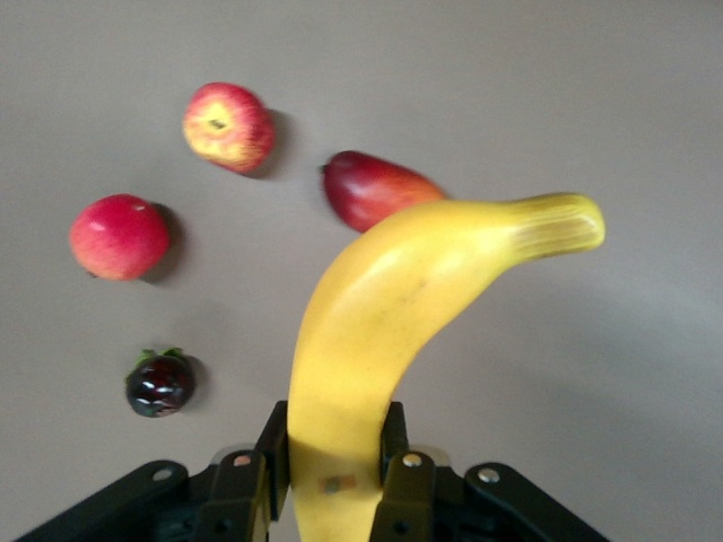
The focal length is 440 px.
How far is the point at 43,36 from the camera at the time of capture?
1.423 ft

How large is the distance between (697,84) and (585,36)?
0.10 m

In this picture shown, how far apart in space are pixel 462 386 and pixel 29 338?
0.46 meters

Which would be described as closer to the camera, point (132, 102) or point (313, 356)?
point (313, 356)

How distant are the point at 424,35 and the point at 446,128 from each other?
8.3 centimetres

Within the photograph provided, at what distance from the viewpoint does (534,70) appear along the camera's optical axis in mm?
369

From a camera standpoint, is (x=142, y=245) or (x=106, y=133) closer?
(x=142, y=245)

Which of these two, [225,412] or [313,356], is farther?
[225,412]

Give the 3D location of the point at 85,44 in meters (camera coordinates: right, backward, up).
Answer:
(-0.276, -0.428, 0.228)

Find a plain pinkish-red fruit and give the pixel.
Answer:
(119,236)

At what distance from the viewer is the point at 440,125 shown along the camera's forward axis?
0.39 meters

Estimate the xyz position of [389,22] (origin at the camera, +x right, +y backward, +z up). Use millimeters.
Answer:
(21, -383, 224)

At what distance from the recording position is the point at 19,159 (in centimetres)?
45.1

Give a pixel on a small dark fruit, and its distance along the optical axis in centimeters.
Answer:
(162, 385), 40.4 centimeters

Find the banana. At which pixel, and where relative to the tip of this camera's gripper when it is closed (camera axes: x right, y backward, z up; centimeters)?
[394, 294], offset (1.9, 4.3, 5.7)

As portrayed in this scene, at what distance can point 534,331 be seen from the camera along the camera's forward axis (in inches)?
15.31

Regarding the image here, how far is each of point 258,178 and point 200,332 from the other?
0.538 ft

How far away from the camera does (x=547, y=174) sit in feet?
1.23

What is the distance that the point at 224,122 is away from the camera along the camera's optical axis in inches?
13.85

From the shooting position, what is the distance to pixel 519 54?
1.212 ft
